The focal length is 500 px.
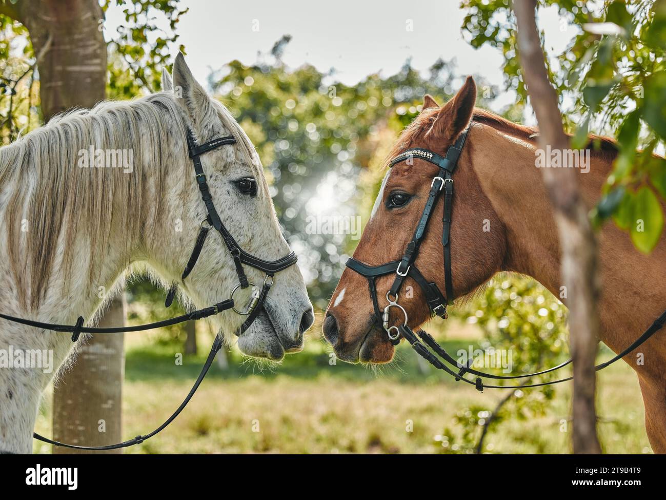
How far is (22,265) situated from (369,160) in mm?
24024

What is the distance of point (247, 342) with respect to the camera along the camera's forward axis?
9.34ft

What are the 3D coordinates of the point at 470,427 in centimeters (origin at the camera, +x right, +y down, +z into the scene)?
(159, 206, 579)

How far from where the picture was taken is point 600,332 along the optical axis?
8.74 feet

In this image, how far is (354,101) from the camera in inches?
655

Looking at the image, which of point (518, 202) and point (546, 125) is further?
point (518, 202)

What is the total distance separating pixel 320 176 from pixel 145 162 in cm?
2017

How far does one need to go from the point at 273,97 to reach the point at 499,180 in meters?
20.5

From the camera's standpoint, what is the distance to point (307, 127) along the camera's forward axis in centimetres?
2261

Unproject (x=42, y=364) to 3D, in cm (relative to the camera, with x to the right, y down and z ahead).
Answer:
(-140, 55, 241)

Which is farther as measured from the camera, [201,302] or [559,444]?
[559,444]

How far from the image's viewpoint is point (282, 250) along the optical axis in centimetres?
292

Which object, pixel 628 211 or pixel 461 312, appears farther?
pixel 461 312

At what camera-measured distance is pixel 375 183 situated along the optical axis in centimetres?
1346

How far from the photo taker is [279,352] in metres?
2.85

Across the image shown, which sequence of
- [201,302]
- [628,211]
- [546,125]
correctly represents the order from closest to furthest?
1. [546,125]
2. [628,211]
3. [201,302]

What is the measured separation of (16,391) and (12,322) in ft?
1.04

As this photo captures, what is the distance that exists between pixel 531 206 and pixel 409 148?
0.80 m

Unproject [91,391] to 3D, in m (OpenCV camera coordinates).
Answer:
(-1.79, 1.04, 3.70)

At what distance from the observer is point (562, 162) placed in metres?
1.02

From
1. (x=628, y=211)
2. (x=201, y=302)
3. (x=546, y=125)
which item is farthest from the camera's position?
(x=201, y=302)

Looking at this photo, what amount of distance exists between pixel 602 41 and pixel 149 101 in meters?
2.30
